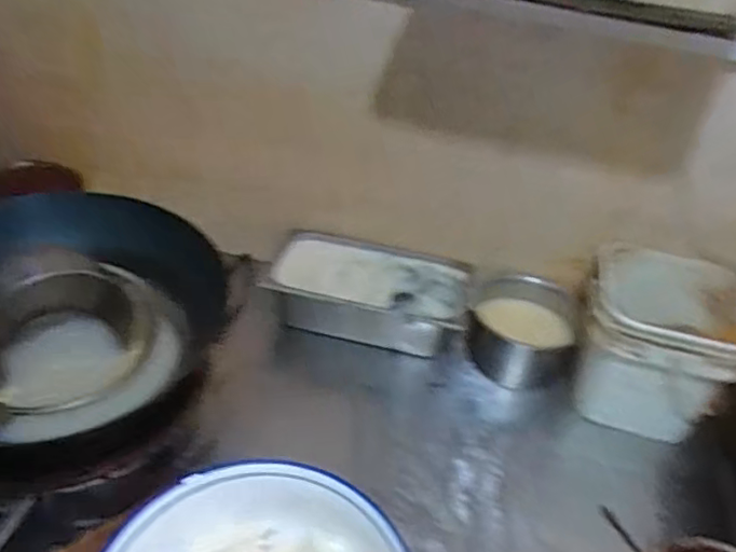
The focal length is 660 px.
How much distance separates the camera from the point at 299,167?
1094 mm

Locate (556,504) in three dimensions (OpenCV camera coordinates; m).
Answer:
(0.252, 0.306, 0.876)

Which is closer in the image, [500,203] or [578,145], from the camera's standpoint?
[578,145]

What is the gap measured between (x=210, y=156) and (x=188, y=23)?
9.01 inches

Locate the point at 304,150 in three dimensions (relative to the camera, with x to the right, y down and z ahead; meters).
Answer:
(-0.101, -0.202, 1.065)

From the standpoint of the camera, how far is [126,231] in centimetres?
88.2

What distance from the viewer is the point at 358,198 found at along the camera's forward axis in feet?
3.582

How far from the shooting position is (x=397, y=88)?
0.943 m

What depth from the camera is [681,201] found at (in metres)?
0.954

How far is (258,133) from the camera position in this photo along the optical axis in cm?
109.5

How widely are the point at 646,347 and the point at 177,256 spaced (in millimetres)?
639

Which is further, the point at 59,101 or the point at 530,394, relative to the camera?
the point at 59,101

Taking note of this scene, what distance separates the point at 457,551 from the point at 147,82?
883mm

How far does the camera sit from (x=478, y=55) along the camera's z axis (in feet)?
2.903

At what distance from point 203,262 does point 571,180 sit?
0.543 meters

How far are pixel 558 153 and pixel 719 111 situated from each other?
0.207 meters

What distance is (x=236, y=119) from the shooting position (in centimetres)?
111.1

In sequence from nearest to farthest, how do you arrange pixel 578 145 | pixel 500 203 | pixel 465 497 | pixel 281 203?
pixel 465 497 < pixel 578 145 < pixel 500 203 < pixel 281 203

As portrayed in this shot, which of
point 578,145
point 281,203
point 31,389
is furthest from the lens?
point 281,203

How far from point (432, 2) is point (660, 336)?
0.534 m

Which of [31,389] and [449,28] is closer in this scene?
[31,389]

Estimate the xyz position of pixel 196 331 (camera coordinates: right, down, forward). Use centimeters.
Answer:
(-21.6, 7.0, 83.1)

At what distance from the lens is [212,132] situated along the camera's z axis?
3.765 ft
